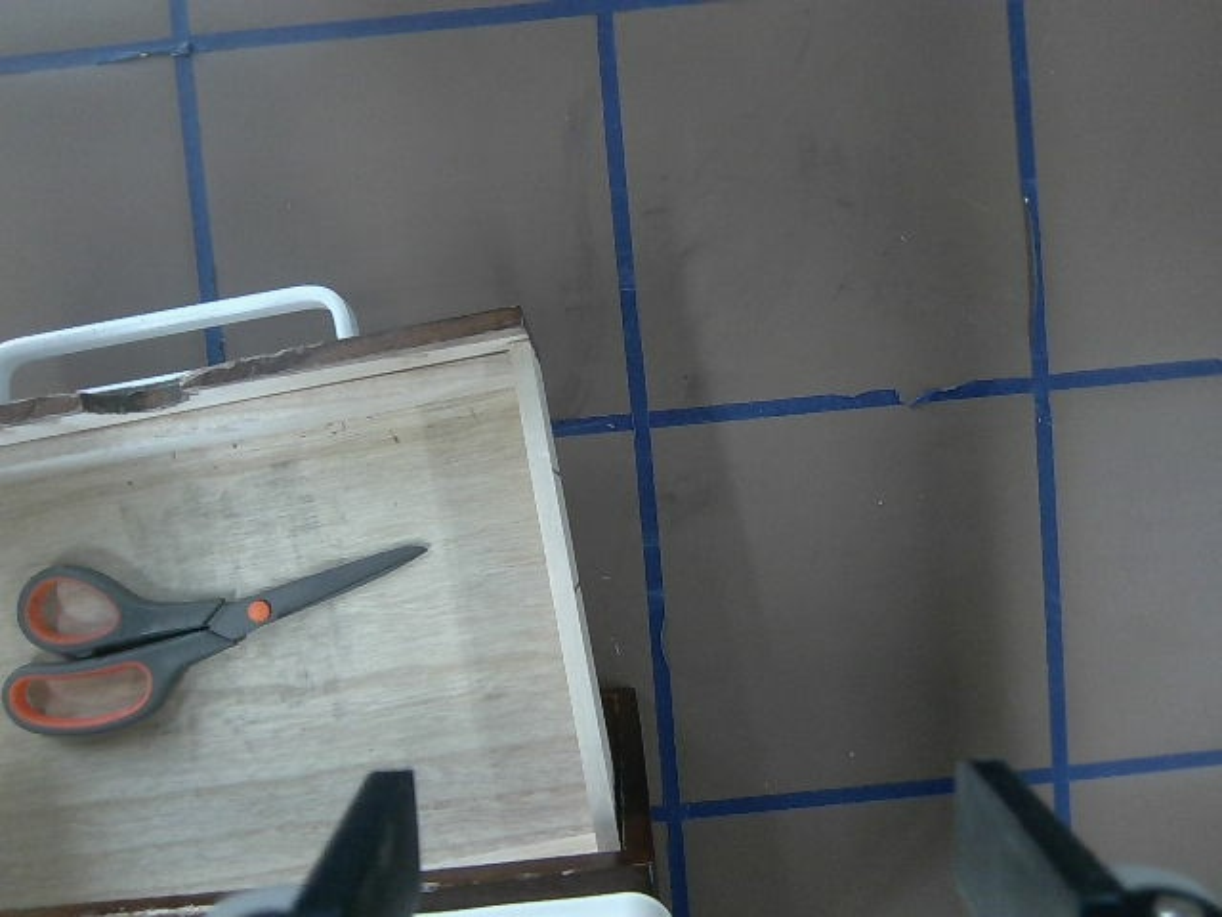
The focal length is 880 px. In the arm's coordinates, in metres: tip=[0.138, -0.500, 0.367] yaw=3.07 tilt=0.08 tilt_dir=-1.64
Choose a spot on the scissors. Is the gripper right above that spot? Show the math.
Scissors: pixel (128, 648)
Where the gripper would land: (638, 547)
Gap right in the picture ≈ -0.237 m
Gap up in the picture ≈ -0.028 m
Picture right, in the arm's axes = (cos(yaw), sin(yaw)) = (cos(3.07), sin(3.07)) = (-0.997, 0.072)
Picture up, in the arm's axes = (-sin(yaw), cos(yaw)) = (-0.072, -0.997)
Move = gap right × picture right + gap up × picture up = -0.237 × (-0.997, 0.072) + (-0.028) × (-0.072, -0.997) = (0.238, 0.011) m
Target = tip + move = (0.138, -0.500) + (0.238, 0.011) = (0.376, -0.489) m
Distance to move = √(0.238² + 0.011²) = 0.238 m
Lined up (within 0.02 m)? 0.238 ≥ 0.02, so no
